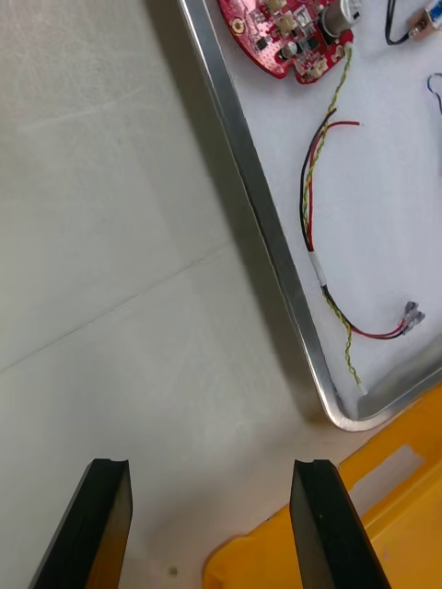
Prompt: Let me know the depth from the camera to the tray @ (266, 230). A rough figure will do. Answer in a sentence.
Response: From where the picture was taken, the tray @ (266, 230) is about 21 centimetres away.

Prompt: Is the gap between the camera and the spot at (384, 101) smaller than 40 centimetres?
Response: yes

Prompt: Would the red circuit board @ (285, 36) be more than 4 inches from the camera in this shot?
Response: yes

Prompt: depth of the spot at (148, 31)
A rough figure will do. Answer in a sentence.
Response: In camera coordinates, the spot at (148, 31) has a depth of 18 centimetres.

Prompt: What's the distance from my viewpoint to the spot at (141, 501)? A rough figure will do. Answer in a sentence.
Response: The z-distance from the camera to the spot at (141, 501) is 23 centimetres.

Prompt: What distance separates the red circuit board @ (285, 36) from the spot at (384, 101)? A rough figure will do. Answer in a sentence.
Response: Measured in 3D, the distance from the red circuit board @ (285, 36) to the spot at (384, 101) is 9 centimetres.

